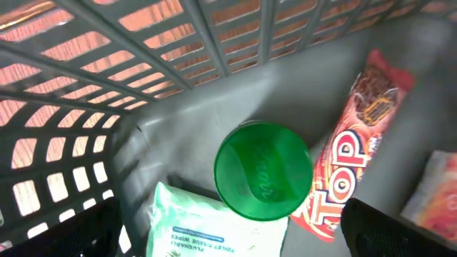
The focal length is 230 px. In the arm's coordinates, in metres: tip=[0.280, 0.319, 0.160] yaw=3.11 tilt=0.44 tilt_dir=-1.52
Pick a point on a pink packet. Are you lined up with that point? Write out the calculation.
Pink packet: pixel (437, 193)
Where the gripper would land: (231, 178)
Offset right in the picture ≈ 0.179 m
Offset up in the picture ≈ -0.023 m
Picture right, in the arm's axes = (cos(yaw), sin(yaw)) = (cos(3.11), sin(3.11)) = (-1.000, 0.032)
Picture up, in the arm's axes = (-sin(yaw), cos(yaw)) = (-0.032, -1.000)
Move = offset right × picture right + offset up × picture up = 0.179 × (-1.000, 0.032) + (-0.023) × (-0.032, -1.000) = (-0.178, 0.029) m
New position = tip + move = (0.280, 0.319) + (-0.178, 0.029) = (0.102, 0.348) m
Distance to move = √((-0.178)² + 0.029²) = 0.180 m
Lined up (within 0.02 m)? 0.180 ≥ 0.02, so no
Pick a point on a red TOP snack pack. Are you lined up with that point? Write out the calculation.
Red TOP snack pack: pixel (350, 157)
Where the gripper would land: (231, 178)
Offset right in the picture ≈ 0.105 m
Offset up in the picture ≈ 0.006 m
Picture right, in the arm's axes = (cos(yaw), sin(yaw)) = (cos(3.11), sin(3.11)) = (-1.000, 0.032)
Picture up, in the arm's axes = (-sin(yaw), cos(yaw)) = (-0.032, -1.000)
Move = offset right × picture right + offset up × picture up = 0.105 × (-1.000, 0.032) + 0.006 × (-0.032, -1.000) = (-0.105, -0.003) m
New position = tip + move = (0.280, 0.319) + (-0.105, -0.003) = (0.175, 0.316) m
Distance to move = √((-0.105)² + (-0.003)²) = 0.105 m
Lined up (within 0.02 m)? 0.105 ≥ 0.02, so no
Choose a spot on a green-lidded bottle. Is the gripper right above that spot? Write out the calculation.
Green-lidded bottle: pixel (263, 170)
Where the gripper would land: (231, 178)
Offset right in the picture ≈ 0.021 m
Offset up in the picture ≈ 0.006 m
Picture right, in the arm's axes = (cos(yaw), sin(yaw)) = (cos(3.11), sin(3.11)) = (-1.000, 0.032)
Picture up, in the arm's axes = (-sin(yaw), cos(yaw)) = (-0.032, -1.000)
Move = offset right × picture right + offset up × picture up = 0.021 × (-1.000, 0.032) + 0.006 × (-0.032, -1.000) = (-0.021, -0.005) m
New position = tip + move = (0.280, 0.319) + (-0.021, -0.005) = (0.259, 0.314) m
Distance to move = √((-0.021)² + (-0.005)²) = 0.022 m
Lined up (within 0.02 m)? 0.022 ≥ 0.02, so no
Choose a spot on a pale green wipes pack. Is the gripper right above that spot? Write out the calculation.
Pale green wipes pack: pixel (207, 232)
Where the gripper would land: (231, 178)
Offset right in the picture ≈ -0.025 m
Offset up in the picture ≈ -0.067 m
Picture right, in the arm's axes = (cos(yaw), sin(yaw)) = (cos(3.11), sin(3.11)) = (-1.000, 0.032)
Picture up, in the arm's axes = (-sin(yaw), cos(yaw)) = (-0.032, -1.000)
Move = offset right × picture right + offset up × picture up = -0.025 × (-1.000, 0.032) + (-0.067) × (-0.032, -1.000) = (0.027, 0.066) m
New position = tip + move = (0.280, 0.319) + (0.027, 0.066) = (0.307, 0.385) m
Distance to move = √(0.027² + 0.066²) = 0.071 m
Lined up (within 0.02 m)? 0.071 ≥ 0.02, so no
